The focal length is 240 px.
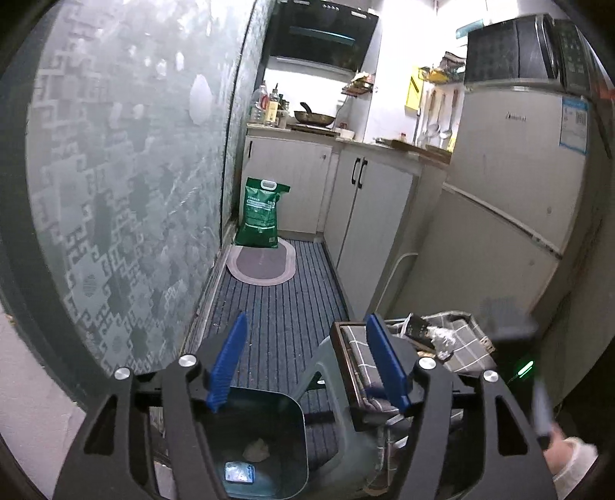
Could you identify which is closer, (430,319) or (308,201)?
(430,319)

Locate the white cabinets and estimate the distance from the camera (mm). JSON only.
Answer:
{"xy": [369, 215], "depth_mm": 904}

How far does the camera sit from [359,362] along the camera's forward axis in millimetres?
291

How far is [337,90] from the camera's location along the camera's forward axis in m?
1.544

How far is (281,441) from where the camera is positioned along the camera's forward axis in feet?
1.552

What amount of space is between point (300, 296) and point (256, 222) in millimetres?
553

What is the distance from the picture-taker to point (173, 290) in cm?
52.0

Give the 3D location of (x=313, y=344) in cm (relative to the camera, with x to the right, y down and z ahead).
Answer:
(3.3, 34.7, 87.8)

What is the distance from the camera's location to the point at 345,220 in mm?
1188

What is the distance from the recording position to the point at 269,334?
882 millimetres

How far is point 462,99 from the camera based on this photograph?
0.873 metres

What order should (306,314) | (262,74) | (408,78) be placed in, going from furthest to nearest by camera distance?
(262,74) → (408,78) → (306,314)

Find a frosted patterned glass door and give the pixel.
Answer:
(127, 185)

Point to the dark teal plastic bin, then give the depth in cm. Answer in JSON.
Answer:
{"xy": [265, 442], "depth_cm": 48.5}

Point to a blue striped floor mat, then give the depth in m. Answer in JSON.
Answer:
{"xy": [281, 319], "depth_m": 0.963}

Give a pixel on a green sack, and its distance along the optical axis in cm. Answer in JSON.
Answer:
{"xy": [261, 215], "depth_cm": 140.0}

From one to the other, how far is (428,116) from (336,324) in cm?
152.4

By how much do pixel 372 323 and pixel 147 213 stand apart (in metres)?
0.417

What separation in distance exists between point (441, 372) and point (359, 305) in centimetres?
87.5

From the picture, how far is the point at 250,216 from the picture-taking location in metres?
1.382

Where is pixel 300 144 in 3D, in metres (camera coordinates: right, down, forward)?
(-0.028, -0.666, 1.320)

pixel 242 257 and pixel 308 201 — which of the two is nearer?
pixel 242 257

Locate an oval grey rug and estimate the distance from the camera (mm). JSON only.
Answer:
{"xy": [261, 265], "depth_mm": 1294}
